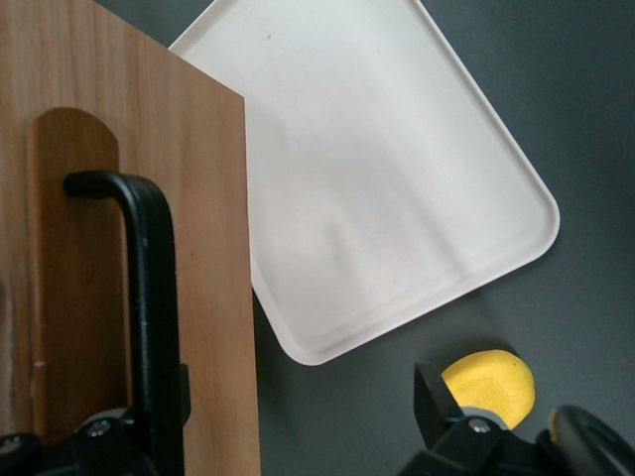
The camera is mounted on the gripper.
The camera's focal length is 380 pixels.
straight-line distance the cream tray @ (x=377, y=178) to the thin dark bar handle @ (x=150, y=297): 26 cm
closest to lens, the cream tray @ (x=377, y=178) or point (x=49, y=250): point (x=49, y=250)
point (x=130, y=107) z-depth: 16 cm
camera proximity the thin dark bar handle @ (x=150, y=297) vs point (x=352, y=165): the thin dark bar handle @ (x=150, y=297)
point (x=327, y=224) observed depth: 37 cm
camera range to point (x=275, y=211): 39 cm
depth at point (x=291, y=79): 38 cm
